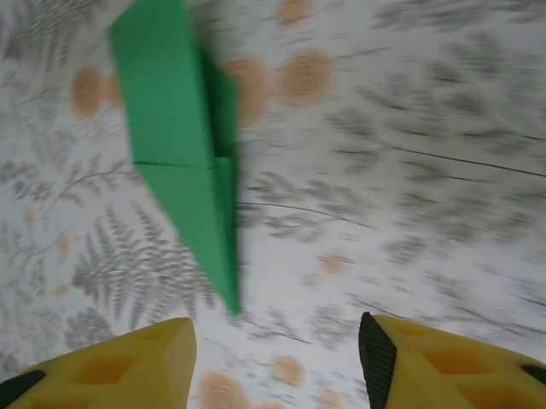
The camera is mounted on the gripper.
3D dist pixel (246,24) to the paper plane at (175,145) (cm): 8.1
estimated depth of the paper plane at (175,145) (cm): 19.8
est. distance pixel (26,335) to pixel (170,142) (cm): 28.4
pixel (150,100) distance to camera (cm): 20.7
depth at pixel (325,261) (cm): 17.4
